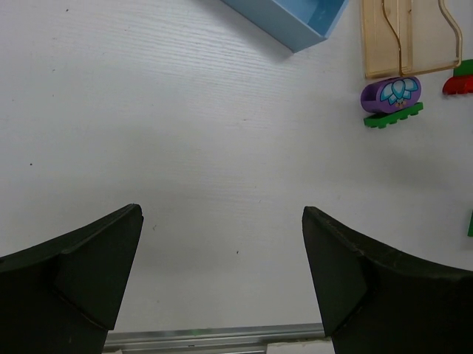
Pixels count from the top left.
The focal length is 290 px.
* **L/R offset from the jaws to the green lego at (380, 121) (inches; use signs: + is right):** 7
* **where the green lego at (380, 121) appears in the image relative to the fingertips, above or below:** above
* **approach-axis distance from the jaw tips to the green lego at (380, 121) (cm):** 20
